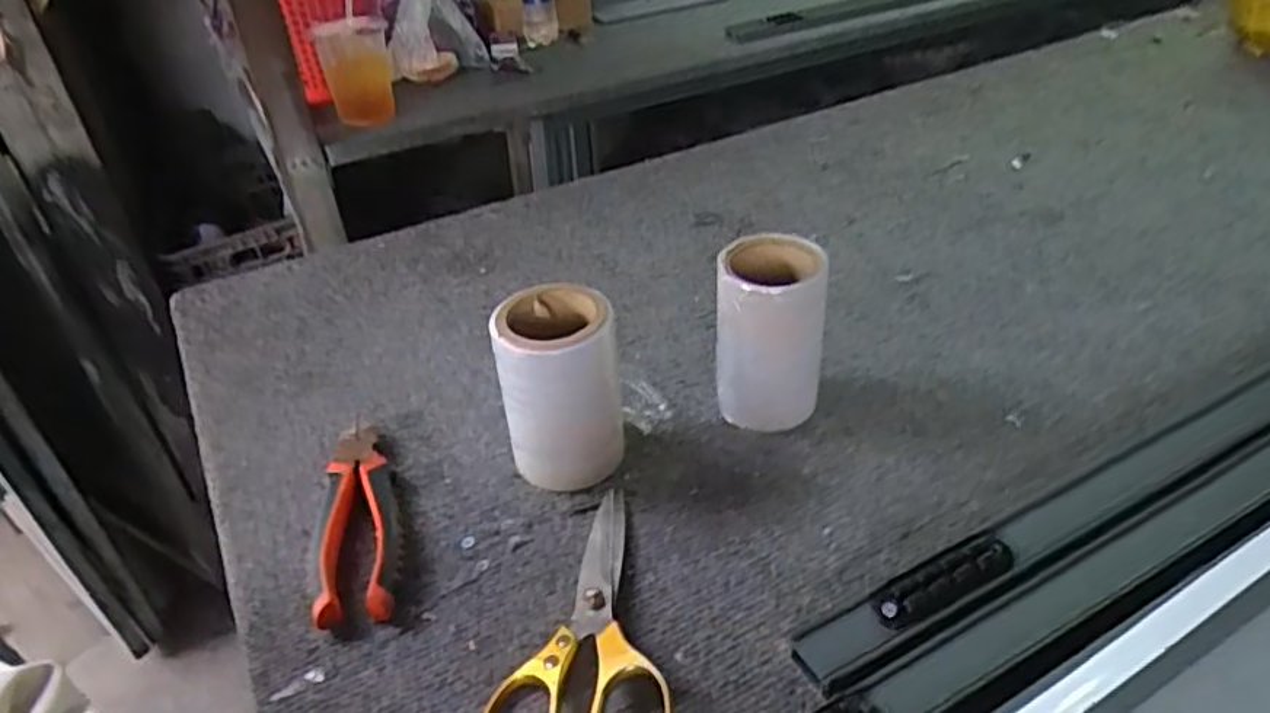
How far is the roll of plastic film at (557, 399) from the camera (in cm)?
48.0
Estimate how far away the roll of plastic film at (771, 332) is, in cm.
51.4
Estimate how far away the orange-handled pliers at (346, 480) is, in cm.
46.7
